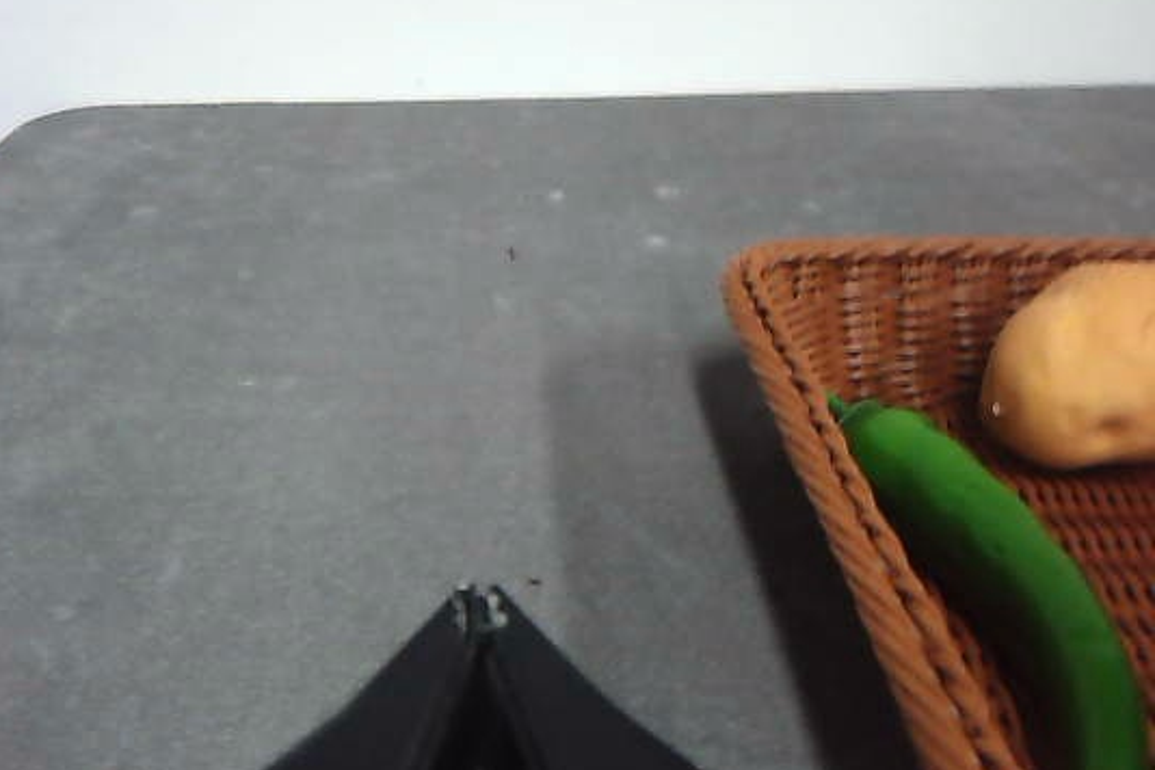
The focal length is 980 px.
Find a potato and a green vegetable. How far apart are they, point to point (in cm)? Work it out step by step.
Potato: at (1071, 366), depth ≈ 29.8 cm
Green vegetable: at (1028, 602), depth ≈ 24.6 cm
Gap in the image plane ≈ 7.5 cm
Depth gap = 29.8 - 24.6 = 5.2 cm
Straight-line distance = √(gap in the image plane² + depth gap²) = √(7.5² + 5.2²) = 9.1 cm
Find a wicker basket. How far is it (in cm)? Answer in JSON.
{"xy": [892, 321], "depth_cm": 36.3}
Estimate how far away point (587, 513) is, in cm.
33.5
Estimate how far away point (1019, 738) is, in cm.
24.3
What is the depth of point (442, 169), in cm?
61.2
